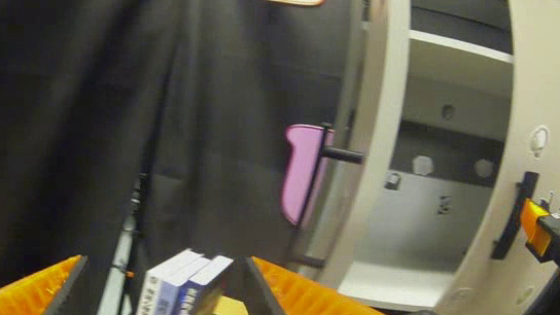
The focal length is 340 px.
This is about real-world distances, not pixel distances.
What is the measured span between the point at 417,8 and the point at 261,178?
1.967ft

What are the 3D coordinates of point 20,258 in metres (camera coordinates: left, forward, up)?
(0.471, 0.461, -0.248)

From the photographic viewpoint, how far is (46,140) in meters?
0.452

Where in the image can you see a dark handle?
[342, 154]

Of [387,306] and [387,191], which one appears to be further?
[387,191]

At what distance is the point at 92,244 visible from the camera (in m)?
0.649

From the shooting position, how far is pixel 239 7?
726 millimetres

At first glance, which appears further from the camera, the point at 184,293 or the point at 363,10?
the point at 184,293

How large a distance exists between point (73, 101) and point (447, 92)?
0.789m

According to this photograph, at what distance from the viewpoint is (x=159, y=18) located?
63.1 cm

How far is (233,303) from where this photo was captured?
87.1 centimetres

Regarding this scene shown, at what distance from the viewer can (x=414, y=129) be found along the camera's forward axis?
0.703 meters

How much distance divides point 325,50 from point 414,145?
311 mm

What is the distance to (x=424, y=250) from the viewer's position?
27.69 inches

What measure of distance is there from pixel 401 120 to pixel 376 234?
0.931 feet

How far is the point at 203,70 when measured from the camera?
28.85 inches

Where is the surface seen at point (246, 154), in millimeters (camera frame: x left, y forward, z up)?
(78, 773, 7)

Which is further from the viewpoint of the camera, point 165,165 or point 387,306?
point 165,165
